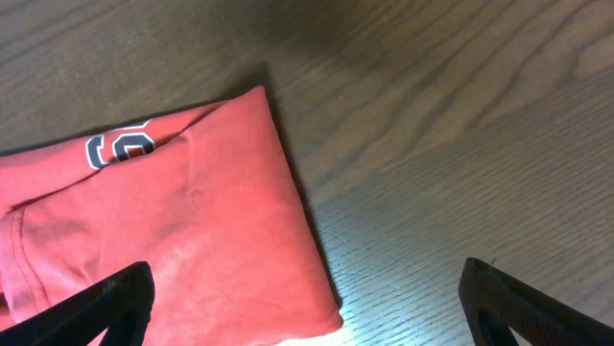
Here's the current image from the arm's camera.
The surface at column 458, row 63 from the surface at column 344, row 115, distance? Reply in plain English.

About 84 millimetres, straight-line.

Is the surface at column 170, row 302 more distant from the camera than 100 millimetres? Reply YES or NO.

YES.

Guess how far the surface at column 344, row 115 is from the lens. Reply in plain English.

The depth is 220 millimetres.

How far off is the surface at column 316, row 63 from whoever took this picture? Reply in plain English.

The surface at column 316, row 63 sits about 217 millimetres away.

